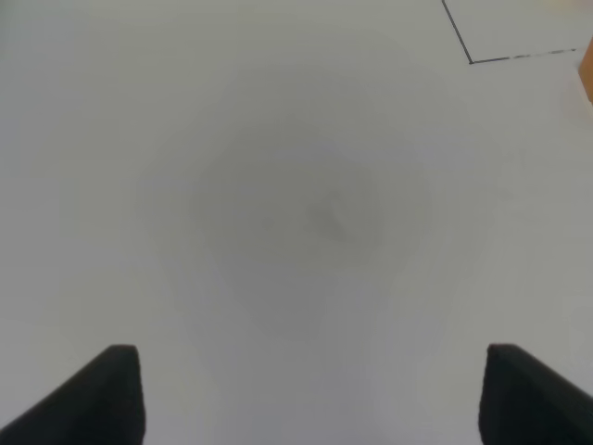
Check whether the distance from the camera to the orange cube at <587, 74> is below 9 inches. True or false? false
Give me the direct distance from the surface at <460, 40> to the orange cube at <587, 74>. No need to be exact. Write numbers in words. three inches
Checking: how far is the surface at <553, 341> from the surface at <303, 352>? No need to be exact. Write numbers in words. four inches
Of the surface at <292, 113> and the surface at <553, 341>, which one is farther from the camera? the surface at <292, 113>
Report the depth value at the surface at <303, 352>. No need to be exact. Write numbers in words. ten inches
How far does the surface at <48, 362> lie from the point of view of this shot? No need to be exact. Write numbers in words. ten inches
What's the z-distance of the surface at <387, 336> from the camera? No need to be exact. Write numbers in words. ten inches
